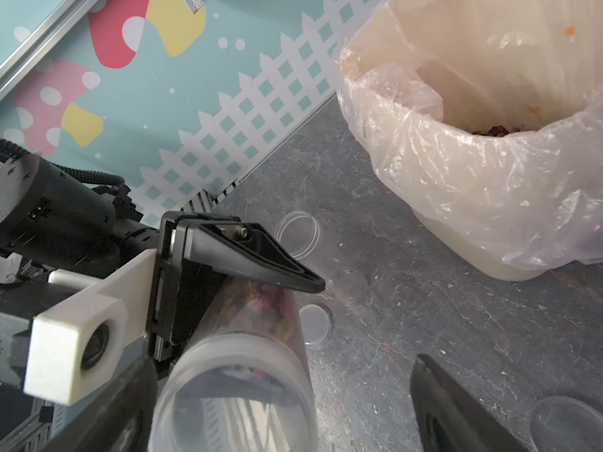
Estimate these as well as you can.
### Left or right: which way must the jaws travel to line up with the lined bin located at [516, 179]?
Right

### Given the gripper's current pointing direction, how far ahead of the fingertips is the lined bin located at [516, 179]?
93 mm

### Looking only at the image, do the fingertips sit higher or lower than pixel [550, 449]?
Higher

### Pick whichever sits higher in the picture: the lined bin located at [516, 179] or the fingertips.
The lined bin located at [516, 179]

